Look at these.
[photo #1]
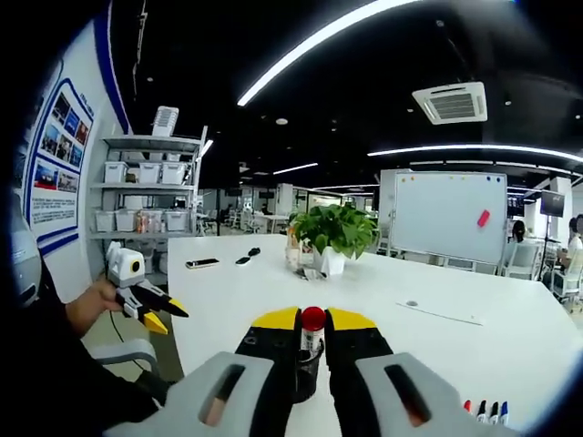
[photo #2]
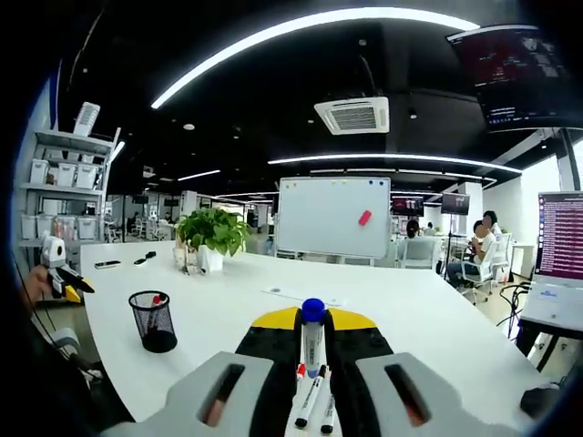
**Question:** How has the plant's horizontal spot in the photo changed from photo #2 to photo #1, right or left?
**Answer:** Right

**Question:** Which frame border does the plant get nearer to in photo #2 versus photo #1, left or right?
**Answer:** Left

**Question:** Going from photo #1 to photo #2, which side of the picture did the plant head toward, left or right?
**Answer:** Left

